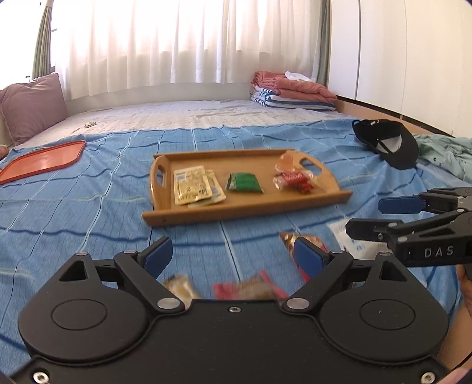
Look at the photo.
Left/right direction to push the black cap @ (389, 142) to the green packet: left.
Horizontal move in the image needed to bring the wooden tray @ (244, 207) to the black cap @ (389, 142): right.
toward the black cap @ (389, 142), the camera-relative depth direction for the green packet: farther
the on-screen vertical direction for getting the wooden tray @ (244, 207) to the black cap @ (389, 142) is up
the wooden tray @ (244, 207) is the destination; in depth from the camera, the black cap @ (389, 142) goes closer
